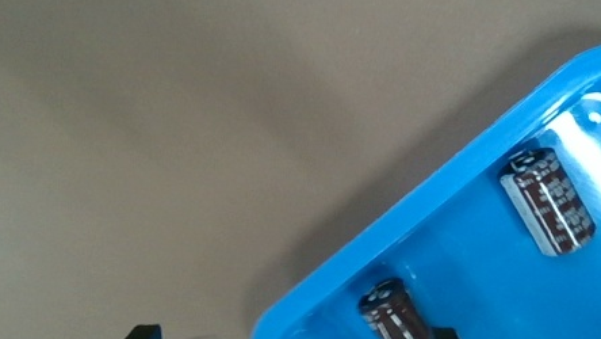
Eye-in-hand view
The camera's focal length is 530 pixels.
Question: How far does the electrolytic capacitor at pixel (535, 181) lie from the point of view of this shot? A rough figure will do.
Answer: about 25 cm

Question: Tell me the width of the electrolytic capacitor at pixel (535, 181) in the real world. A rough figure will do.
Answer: about 3 cm

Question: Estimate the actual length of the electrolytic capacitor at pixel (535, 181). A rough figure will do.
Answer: about 5 cm

